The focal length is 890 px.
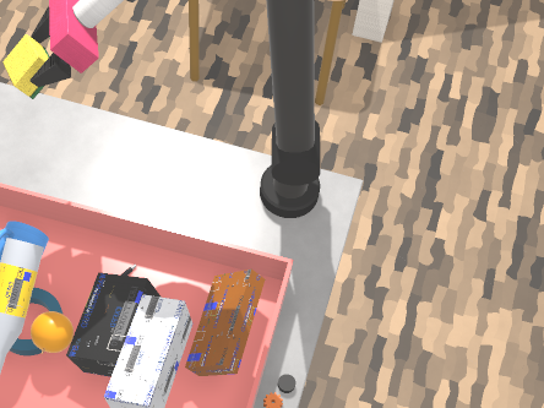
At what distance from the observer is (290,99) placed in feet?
4.41

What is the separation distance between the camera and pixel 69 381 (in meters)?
1.43

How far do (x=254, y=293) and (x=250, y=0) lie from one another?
1.63 metres

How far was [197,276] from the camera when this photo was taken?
1.54m

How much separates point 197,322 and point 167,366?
16.8cm

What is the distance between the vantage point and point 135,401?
1281mm

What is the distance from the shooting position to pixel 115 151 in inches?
65.35

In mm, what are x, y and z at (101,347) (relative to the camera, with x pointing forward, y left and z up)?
(1376, 268, -224)

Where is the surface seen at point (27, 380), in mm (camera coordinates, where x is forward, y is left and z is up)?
(1421, 399, -288)

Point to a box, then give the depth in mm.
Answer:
[226,324], 1418 mm

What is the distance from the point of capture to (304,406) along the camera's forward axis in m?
2.21

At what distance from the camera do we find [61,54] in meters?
1.24

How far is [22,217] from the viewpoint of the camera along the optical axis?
1573mm
